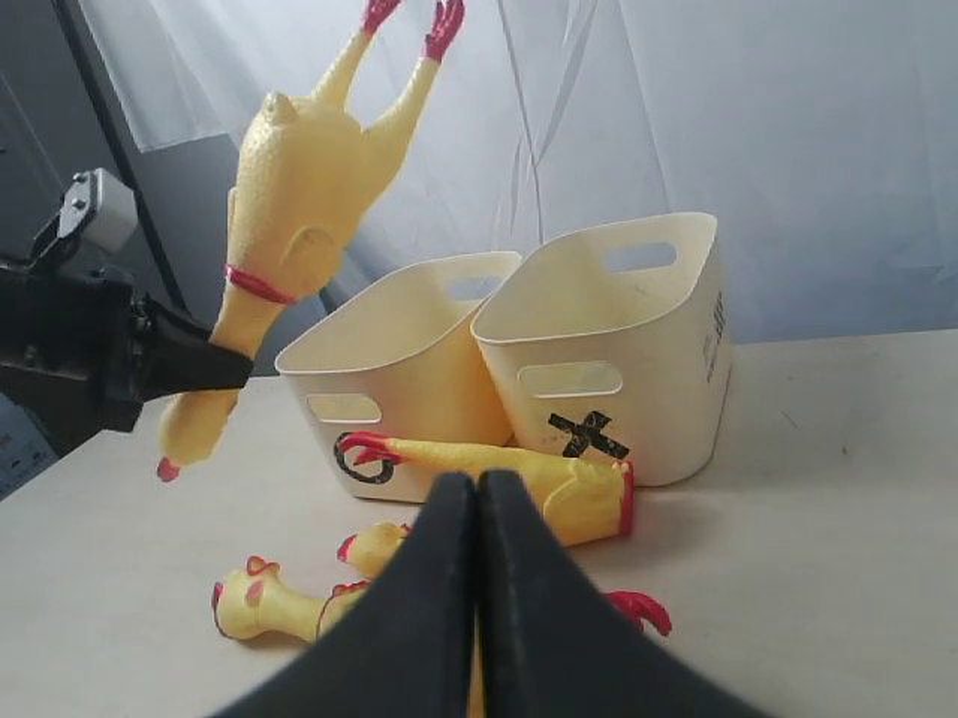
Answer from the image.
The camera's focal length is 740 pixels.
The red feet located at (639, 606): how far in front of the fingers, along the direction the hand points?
21.3 cm

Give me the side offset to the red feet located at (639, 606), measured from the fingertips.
8.7 cm right

